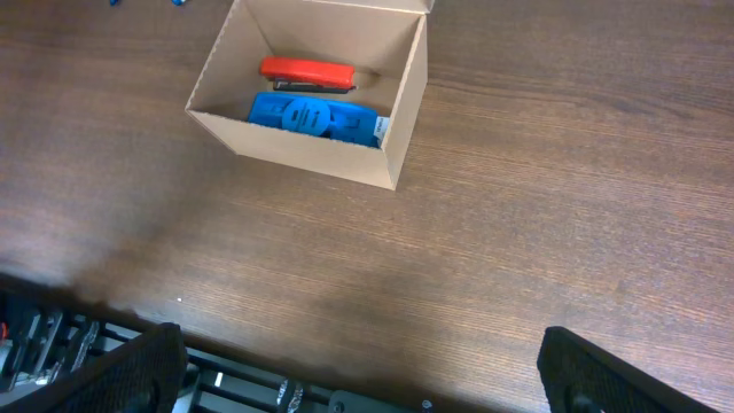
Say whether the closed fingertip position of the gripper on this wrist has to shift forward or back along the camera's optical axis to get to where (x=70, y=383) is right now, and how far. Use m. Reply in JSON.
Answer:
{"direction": "back", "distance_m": 0.032}

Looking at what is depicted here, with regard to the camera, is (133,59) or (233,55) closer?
(233,55)

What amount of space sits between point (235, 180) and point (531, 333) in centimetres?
34.4

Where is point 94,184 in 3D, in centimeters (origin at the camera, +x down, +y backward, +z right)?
(-2.6, -45.8, -33.4)

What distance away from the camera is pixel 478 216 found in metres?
0.370

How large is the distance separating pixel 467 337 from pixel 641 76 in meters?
0.322

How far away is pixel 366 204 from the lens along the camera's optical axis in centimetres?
39.2

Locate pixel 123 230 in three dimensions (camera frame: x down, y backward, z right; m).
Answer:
(0.029, -0.433, -0.282)

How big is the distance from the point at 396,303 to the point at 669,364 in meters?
0.235

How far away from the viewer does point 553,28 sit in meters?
0.412

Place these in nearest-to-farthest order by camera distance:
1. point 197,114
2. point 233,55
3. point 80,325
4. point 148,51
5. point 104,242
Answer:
point 197,114 < point 233,55 < point 80,325 < point 104,242 < point 148,51

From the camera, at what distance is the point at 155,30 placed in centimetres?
51.1

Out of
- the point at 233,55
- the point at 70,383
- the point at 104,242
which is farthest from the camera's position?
the point at 104,242

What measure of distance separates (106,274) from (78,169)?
15.0cm

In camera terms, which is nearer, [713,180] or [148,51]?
[713,180]

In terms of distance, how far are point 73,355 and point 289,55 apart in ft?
1.276

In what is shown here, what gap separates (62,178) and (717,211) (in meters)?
0.719

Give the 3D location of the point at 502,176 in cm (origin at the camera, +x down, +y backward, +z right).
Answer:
(-2.9, -37.6, 14.1)

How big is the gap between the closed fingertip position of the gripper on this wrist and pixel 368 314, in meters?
0.277

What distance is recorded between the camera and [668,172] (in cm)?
35.1

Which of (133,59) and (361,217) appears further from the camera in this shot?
(133,59)

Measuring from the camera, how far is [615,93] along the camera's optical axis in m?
0.380

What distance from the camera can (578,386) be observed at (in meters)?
0.078

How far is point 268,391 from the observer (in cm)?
33.9

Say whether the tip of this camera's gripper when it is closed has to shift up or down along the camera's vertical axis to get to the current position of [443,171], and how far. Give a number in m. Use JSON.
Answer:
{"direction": "up", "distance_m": 0.070}

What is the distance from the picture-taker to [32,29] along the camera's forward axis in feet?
1.816

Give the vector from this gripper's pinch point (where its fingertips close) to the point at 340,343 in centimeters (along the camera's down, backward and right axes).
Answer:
(9.9, -26.4, -2.3)
